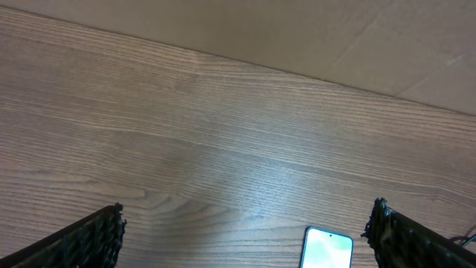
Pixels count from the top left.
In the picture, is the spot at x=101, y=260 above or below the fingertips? below
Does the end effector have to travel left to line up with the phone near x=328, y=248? no
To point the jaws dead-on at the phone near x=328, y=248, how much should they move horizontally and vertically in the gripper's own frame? 0.139 m to the right / 0.249 m down
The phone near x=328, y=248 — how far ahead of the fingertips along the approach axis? 0.186 m
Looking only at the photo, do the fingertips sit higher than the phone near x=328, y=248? yes
